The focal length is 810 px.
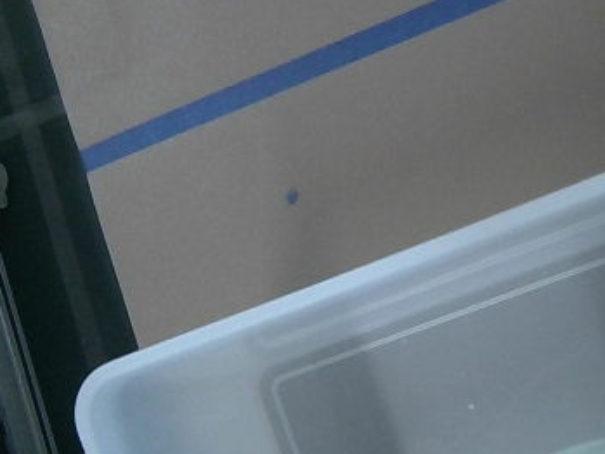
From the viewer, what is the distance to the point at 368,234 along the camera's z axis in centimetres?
29.5

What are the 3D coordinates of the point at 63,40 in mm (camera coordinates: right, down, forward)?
(-97, -75, 343)

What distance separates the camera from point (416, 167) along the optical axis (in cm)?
29.2

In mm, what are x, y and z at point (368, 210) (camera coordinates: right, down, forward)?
(24, -6, 296)

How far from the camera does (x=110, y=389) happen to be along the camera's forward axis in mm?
213

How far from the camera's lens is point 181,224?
0.320 m

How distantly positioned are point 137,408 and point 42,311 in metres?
1.094

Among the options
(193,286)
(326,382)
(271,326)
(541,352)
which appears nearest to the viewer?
(271,326)

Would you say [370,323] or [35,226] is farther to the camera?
[35,226]

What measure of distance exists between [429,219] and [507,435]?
0.267ft

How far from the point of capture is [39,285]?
126.7cm

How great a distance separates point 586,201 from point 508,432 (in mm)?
119

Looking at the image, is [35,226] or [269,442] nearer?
[269,442]

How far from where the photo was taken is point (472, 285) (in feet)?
0.920

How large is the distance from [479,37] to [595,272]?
93 millimetres

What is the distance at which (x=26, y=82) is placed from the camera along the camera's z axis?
1310 millimetres

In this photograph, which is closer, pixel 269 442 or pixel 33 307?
pixel 269 442

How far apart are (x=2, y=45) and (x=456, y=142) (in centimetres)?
119.3

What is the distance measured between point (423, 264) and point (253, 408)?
5.18 inches

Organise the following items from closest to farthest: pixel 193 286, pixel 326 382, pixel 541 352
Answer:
pixel 541 352 < pixel 326 382 < pixel 193 286

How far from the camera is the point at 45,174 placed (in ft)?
4.211

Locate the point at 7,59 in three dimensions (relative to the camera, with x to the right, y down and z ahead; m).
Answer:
(-0.461, -0.260, 1.325)

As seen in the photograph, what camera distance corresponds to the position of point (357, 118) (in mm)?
301
